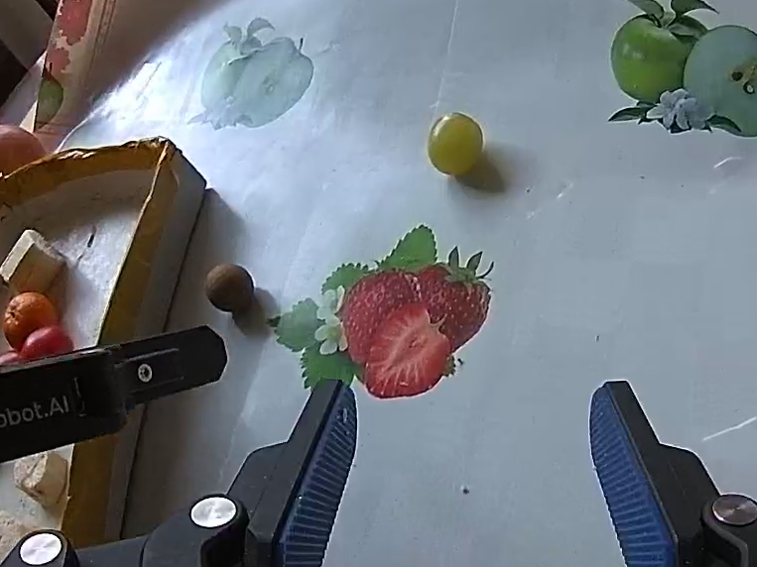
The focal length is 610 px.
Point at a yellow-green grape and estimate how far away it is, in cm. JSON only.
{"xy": [455, 134], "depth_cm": 25.5}
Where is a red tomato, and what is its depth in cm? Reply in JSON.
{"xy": [48, 340], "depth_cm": 25.6}
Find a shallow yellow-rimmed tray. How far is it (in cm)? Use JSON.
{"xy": [119, 210], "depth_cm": 32.1}
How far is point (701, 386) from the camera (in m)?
0.188
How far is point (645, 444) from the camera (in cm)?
9.4
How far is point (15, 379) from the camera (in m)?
0.100
